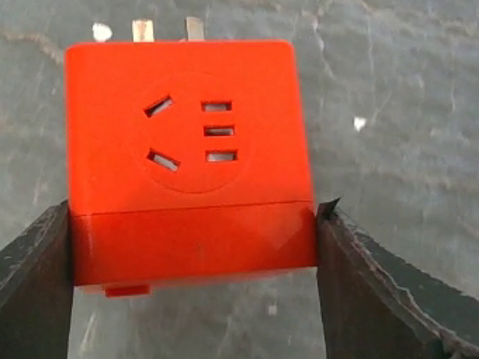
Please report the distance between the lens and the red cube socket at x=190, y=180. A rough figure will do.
14 cm
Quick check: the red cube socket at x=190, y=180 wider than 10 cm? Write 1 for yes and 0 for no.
0
